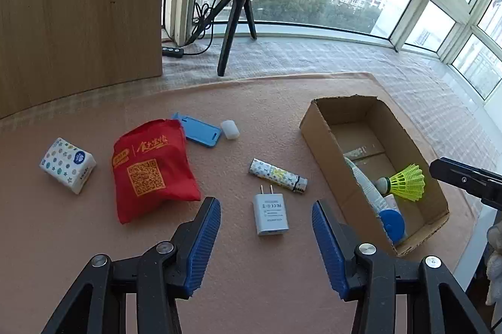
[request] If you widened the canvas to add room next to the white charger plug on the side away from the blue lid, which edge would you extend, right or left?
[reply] Left.
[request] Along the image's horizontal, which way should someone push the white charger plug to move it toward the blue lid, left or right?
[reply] Right.
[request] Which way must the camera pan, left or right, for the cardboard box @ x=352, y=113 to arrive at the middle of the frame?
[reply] Right.
